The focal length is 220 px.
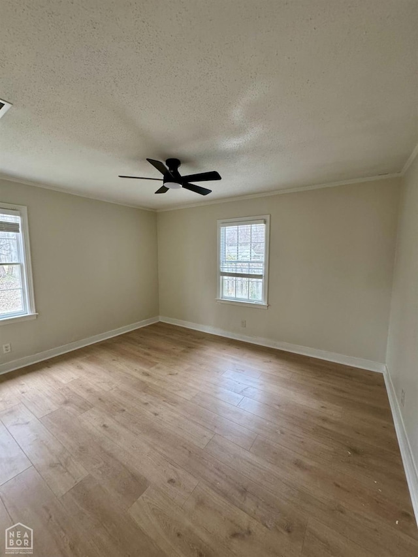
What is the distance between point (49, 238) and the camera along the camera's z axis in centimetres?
329

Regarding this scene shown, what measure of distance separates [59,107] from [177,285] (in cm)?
360

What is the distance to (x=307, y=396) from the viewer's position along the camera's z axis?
245cm

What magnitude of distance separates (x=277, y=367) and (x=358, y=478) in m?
1.53

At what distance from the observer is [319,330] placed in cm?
330

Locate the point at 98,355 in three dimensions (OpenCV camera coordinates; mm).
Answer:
(-1730, 1212, 3432)

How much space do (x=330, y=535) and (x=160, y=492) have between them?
1.03 metres

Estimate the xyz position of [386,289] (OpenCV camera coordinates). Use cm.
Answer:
(230, 14, 283)

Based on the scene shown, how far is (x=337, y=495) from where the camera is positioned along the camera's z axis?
144cm

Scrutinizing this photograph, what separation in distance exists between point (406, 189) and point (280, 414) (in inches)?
109

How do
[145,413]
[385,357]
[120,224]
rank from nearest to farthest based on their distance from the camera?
[145,413] → [385,357] → [120,224]

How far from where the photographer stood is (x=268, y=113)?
156cm

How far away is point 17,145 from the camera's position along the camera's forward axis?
6.63 feet

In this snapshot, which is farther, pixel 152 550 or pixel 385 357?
pixel 385 357

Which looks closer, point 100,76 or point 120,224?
point 100,76

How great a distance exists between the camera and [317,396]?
8.00 ft

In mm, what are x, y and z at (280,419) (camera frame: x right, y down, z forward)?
(689, 1360, 2104)

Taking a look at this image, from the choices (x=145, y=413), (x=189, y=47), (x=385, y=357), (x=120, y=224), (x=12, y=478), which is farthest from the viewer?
(x=120, y=224)

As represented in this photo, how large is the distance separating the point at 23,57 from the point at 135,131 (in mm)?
759

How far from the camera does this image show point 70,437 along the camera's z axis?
74.2 inches

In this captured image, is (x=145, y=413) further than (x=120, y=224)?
No

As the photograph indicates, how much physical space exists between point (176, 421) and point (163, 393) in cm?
48

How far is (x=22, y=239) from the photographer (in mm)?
3020
